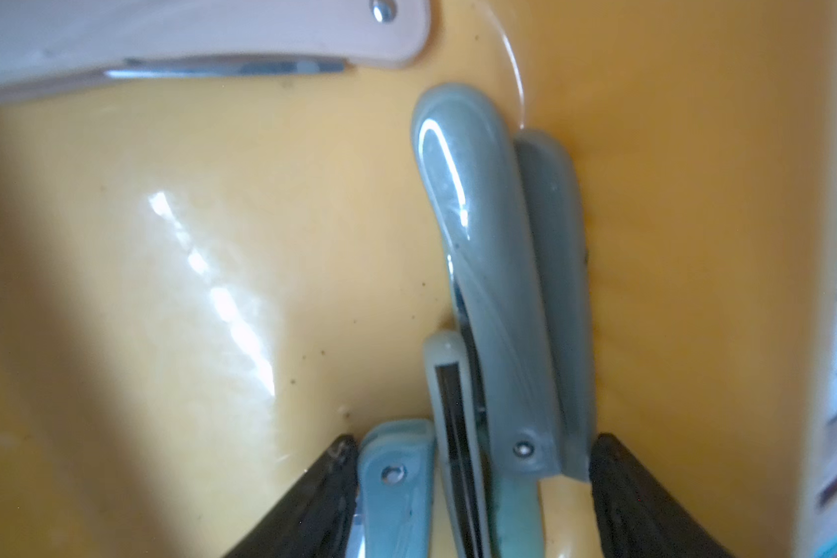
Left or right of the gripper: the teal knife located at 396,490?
Left

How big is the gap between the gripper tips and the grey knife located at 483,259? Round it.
6 centimeters

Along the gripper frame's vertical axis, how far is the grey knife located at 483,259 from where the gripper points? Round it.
Up by 6 centimeters

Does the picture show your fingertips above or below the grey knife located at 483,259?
Below

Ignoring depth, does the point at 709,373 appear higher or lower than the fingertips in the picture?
Higher

